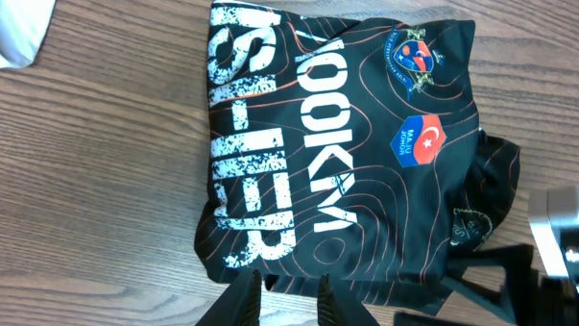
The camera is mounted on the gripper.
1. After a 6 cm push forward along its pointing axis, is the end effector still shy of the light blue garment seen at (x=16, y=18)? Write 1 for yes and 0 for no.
1
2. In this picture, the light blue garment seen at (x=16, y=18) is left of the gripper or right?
Looks like left.
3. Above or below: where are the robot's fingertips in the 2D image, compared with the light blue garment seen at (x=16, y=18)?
The robot's fingertips appear below the light blue garment seen at (x=16, y=18) in the 2D image.
